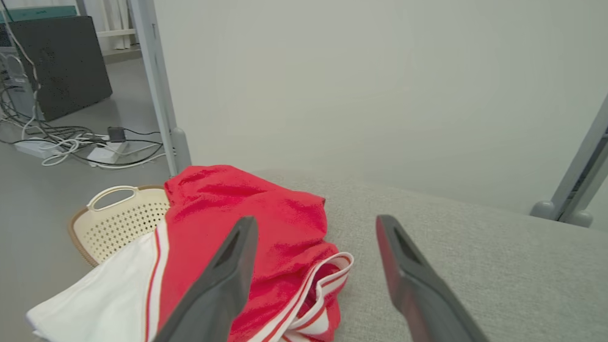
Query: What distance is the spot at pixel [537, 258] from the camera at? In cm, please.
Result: Around 27.1 centimeters.
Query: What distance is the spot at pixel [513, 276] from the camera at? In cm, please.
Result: Around 24.6 centimeters.
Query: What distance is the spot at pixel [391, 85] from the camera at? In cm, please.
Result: Around 63.9 centimeters.
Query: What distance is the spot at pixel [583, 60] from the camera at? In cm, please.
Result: Around 49.5 centimeters.
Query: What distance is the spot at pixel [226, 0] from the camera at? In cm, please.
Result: Around 69.0 centimeters.
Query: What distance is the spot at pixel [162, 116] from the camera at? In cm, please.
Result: Around 102.3 centimeters.
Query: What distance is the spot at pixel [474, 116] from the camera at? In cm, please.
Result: Around 60.1 centimeters.
